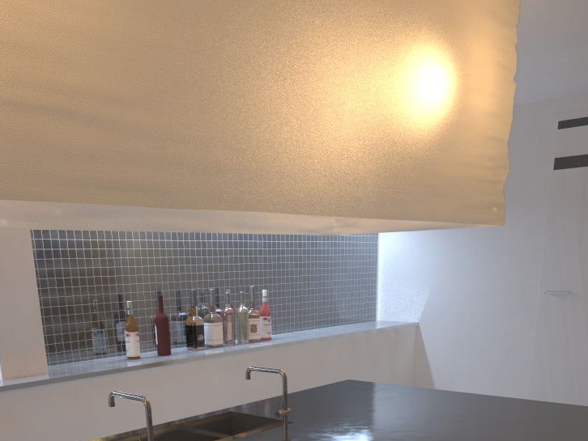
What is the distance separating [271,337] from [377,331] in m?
0.52

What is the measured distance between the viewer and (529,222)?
111 inches

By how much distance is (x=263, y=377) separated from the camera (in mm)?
2296

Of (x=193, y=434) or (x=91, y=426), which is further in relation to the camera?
(x=91, y=426)

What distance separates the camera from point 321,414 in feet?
4.65

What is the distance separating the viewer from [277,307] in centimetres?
268

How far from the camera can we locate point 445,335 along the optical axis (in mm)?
2994

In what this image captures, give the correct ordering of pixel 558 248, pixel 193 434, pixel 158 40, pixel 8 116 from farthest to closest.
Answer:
pixel 558 248 > pixel 193 434 > pixel 158 40 > pixel 8 116

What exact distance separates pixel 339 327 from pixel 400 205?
178 cm

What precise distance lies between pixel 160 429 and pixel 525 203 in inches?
77.3

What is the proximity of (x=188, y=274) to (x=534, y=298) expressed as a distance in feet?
4.52

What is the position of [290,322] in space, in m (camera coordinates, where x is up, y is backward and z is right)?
(-0.39, -2.74, -0.01)

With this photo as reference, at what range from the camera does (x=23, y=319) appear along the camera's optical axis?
1.73 m

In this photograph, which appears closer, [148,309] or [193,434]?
[193,434]

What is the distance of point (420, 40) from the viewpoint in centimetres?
123

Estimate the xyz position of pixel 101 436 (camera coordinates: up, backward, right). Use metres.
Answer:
(-0.56, -1.77, -0.53)

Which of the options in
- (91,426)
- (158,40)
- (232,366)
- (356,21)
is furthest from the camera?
(232,366)

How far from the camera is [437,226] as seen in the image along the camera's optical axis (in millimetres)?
1597

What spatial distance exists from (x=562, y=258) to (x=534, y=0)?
1182 millimetres

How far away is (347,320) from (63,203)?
198cm

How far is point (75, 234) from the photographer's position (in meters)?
2.03

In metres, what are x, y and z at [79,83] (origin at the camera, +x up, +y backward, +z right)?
(0.12, -0.74, -0.21)
